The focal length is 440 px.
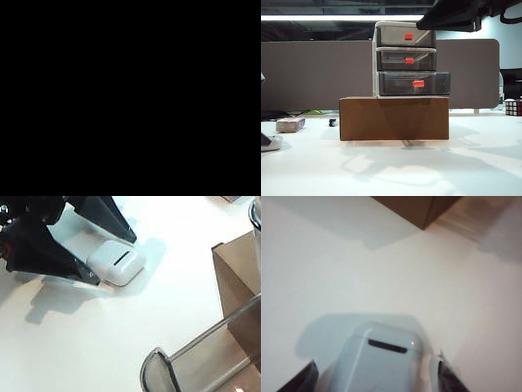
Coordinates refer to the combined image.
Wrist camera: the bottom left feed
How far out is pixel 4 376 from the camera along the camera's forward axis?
1.323 ft

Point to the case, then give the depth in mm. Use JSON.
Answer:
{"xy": [117, 263], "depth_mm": 433}

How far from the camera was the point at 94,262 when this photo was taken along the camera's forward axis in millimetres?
443

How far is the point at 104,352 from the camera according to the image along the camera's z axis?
0.392 metres

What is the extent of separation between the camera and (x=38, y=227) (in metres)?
0.405

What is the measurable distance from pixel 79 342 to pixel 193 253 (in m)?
0.142

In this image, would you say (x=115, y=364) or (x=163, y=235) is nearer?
(x=115, y=364)

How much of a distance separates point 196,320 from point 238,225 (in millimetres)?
129

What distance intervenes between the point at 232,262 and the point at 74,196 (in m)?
0.221

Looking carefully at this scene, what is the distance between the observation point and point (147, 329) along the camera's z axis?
39.5 cm

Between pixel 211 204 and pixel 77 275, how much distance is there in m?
0.177

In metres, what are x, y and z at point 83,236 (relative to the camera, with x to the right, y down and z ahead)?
(-0.055, -0.066, 0.508)

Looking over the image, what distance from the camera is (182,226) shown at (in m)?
0.476

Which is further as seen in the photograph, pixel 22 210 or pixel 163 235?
pixel 163 235

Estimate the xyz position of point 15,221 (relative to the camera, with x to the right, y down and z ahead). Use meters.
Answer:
(-0.101, -0.064, 0.396)

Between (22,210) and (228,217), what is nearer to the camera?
(22,210)

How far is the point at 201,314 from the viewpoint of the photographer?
15.34 inches

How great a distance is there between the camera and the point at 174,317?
395 mm
